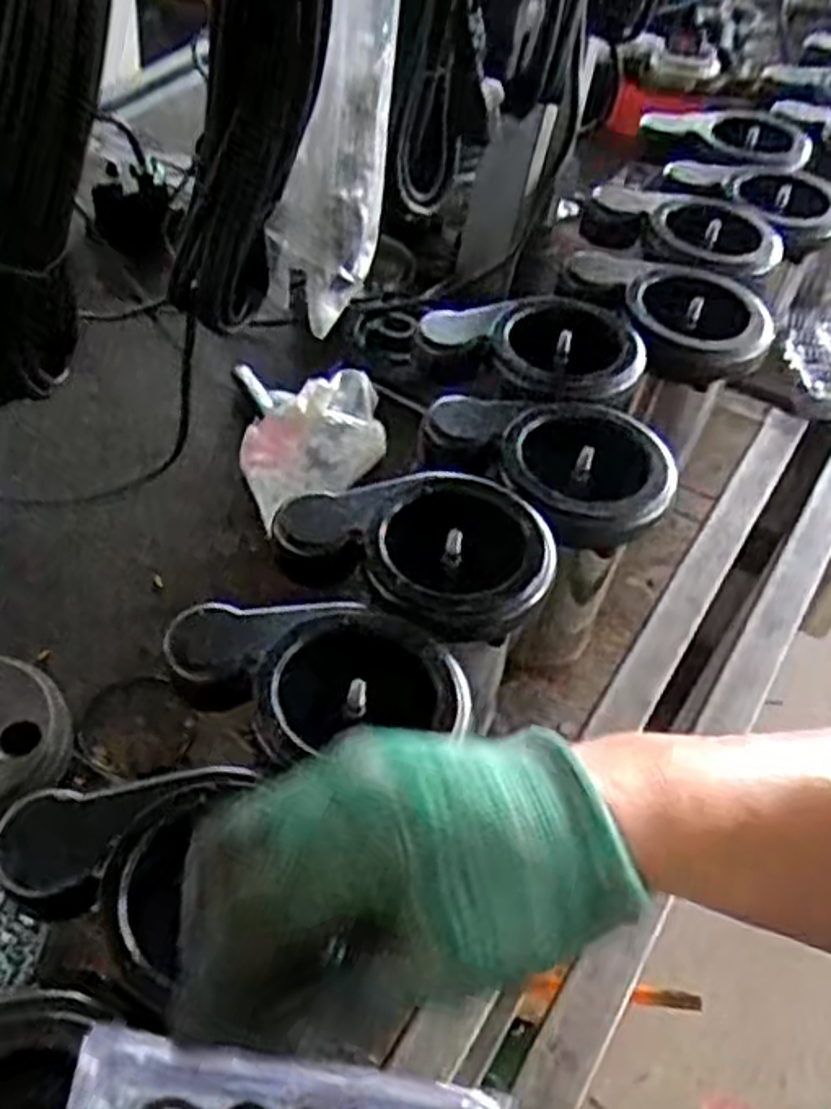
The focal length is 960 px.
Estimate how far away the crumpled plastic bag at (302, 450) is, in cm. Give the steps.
Opposite edges: (267, 391), (267, 534)
Actual size ≈ 13.1 cm
Size in pixels = 534 - 391 = 143 px
Distance = focal length * actual size / size in pixels = 960 * 13.1 / 143 = 87.9 cm
